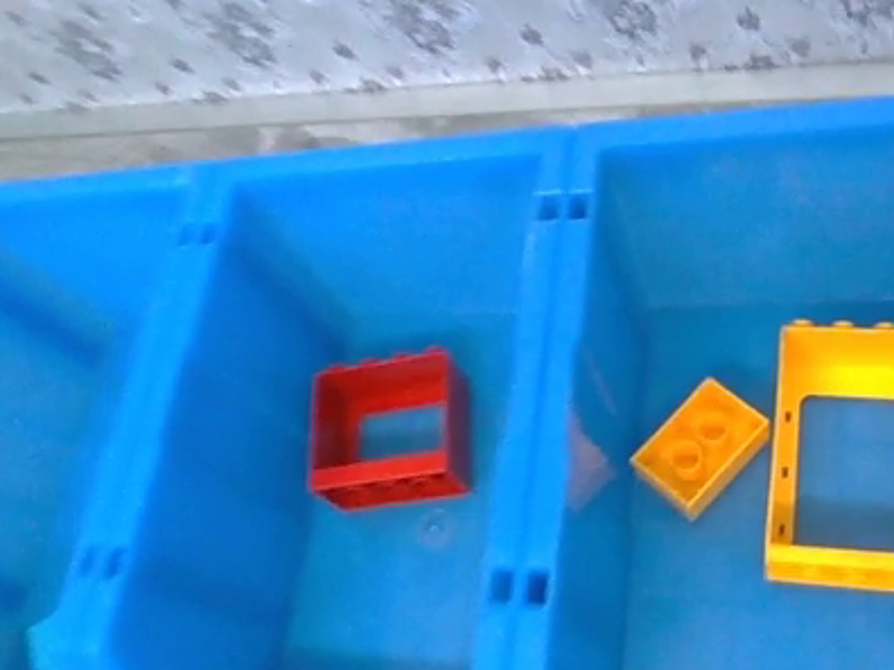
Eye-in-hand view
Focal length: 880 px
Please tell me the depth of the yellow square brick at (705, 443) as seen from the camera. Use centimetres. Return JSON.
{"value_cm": 35.5}

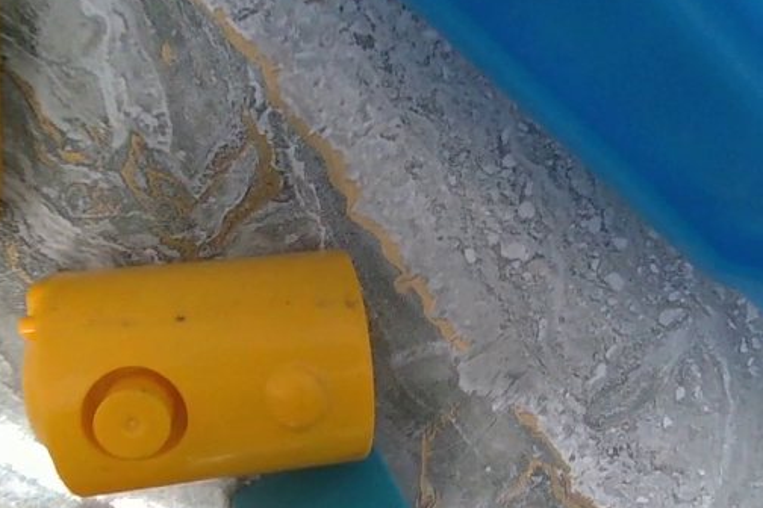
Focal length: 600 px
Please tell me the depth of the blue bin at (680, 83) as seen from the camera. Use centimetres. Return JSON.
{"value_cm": 5.8}

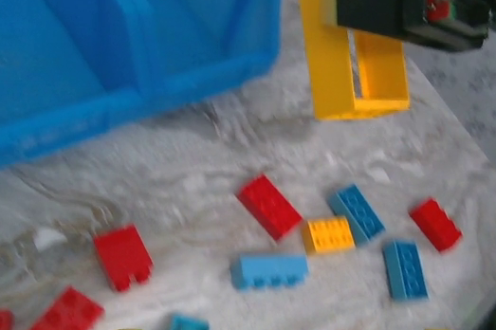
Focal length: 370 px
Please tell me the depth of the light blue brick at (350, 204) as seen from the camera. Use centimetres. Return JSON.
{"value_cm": 40.3}

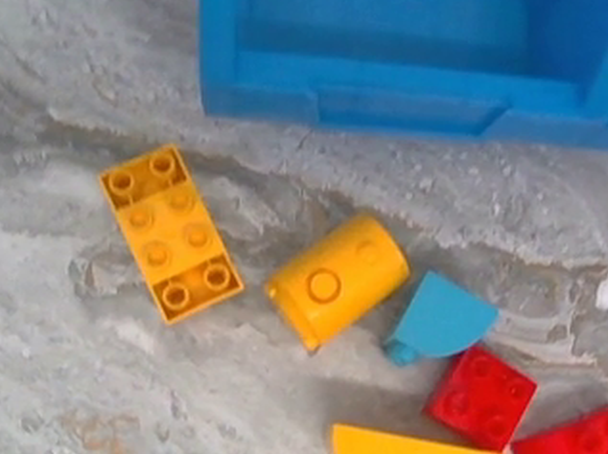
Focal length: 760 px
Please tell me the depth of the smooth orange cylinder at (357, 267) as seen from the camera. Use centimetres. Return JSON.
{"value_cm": 28.0}

